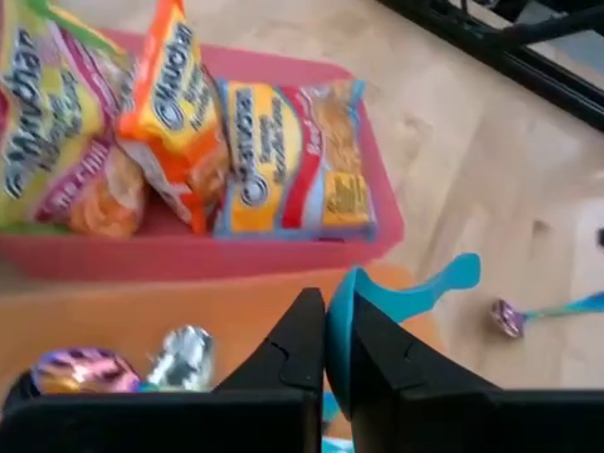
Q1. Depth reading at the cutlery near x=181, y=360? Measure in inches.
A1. 9.0 in

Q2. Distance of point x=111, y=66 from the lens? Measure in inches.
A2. 9.7 in

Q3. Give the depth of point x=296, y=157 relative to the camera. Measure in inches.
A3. 11.2 in

